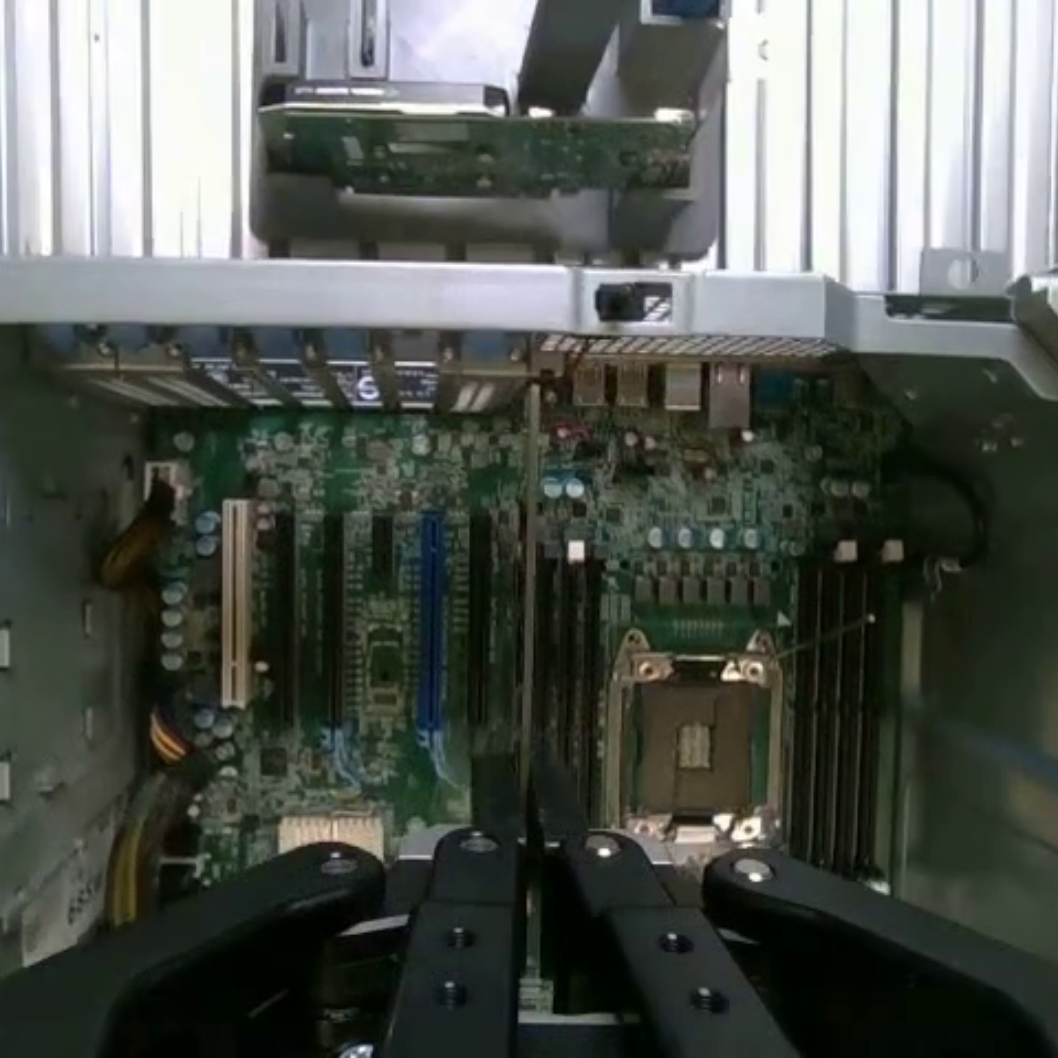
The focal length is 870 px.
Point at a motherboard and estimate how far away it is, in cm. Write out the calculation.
Pixel: (351, 607)
Edges: (152, 647), (805, 582)
Size in the image = sqrt((805 - 152)^2 + (647 - 582)^2) = 656 px
Actual size ≈ 28.3 cm
Distance = focal length * actual size / size in the image = 870 * 28.3 / 656 = 37.5 cm
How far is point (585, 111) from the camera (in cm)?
38.0
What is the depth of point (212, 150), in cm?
38.1
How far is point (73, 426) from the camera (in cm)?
29.6
